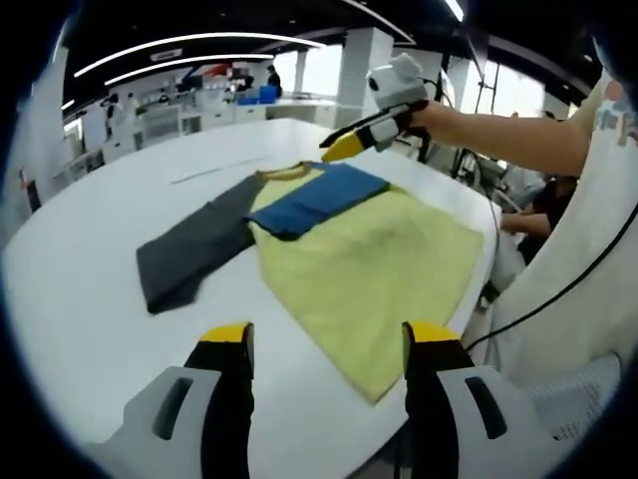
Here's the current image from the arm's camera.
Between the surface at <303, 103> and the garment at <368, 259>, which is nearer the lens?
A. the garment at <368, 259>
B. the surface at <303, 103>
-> A
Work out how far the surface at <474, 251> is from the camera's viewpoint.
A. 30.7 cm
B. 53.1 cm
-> A
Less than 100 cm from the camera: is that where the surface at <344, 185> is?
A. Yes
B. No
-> A
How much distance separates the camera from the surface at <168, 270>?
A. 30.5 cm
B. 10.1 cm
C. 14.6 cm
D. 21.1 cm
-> D
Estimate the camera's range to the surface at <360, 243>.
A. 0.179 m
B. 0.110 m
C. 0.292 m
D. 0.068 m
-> C
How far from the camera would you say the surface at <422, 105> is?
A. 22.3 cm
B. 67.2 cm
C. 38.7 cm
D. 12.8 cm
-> A
